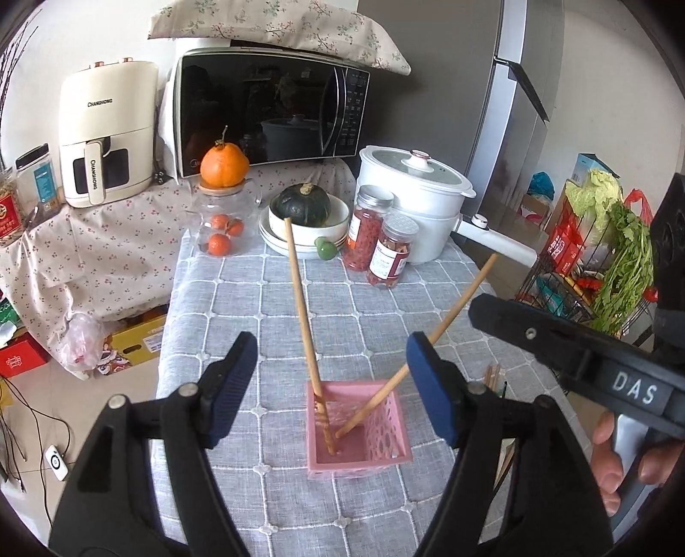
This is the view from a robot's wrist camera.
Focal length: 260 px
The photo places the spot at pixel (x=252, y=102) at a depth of 427 millimeters.
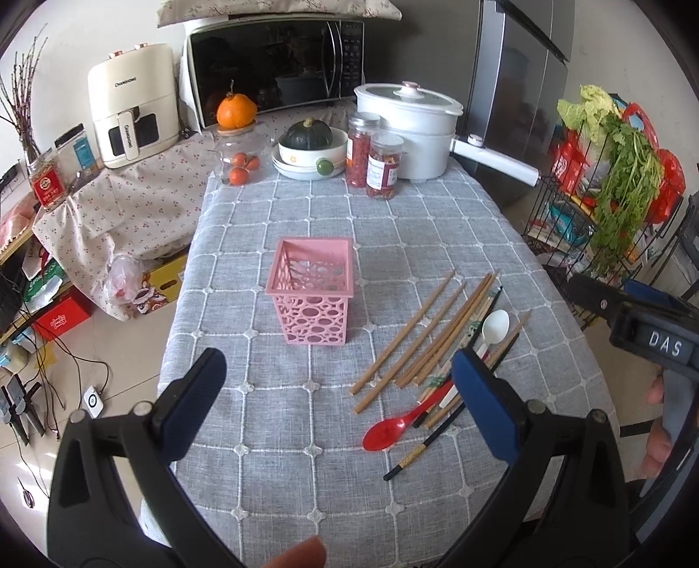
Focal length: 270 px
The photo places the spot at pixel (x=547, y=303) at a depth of 327 millimeters.
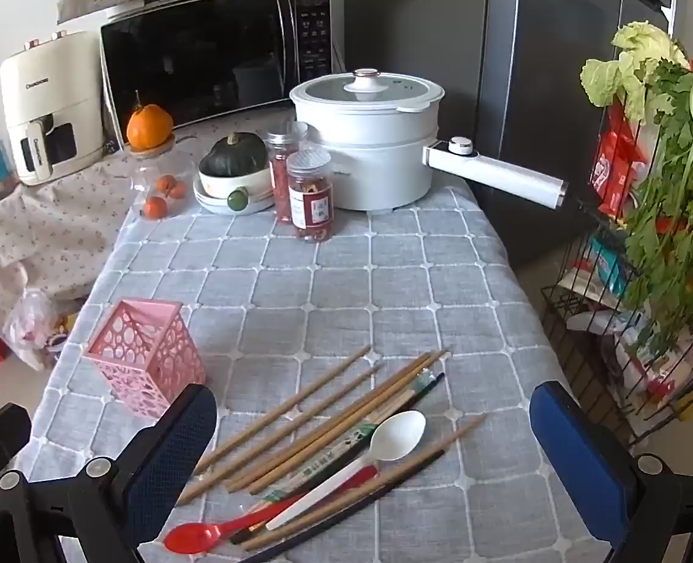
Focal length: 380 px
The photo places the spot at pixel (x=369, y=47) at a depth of 839 millimeters.
